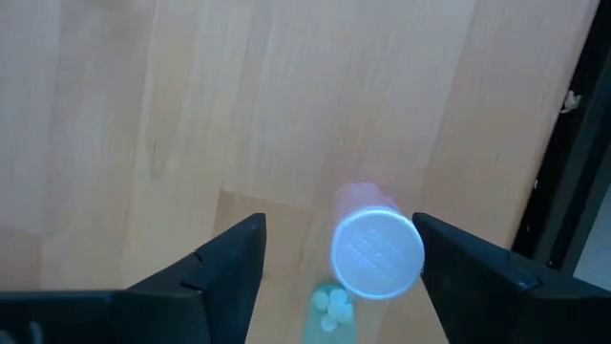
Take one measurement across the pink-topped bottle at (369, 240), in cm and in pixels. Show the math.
Actual size ≈ 2.6 cm
Edges: (333, 238), (422, 245)
Size in pixels = √((422 − 333)² + (245 − 238)²) = 89 px
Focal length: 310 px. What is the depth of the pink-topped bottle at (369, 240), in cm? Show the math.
Depth = focal length × actual size ÷ size in pixels = 310 × 2.6 ÷ 89 = 9.1 cm
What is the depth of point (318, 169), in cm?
15.0
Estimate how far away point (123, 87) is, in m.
0.153
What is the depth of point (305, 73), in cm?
14.4
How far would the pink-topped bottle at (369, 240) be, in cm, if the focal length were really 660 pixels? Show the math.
Depth = focal length × actual size ÷ size in pixels = 660 × 2.6 ÷ 89 = 19.3 cm
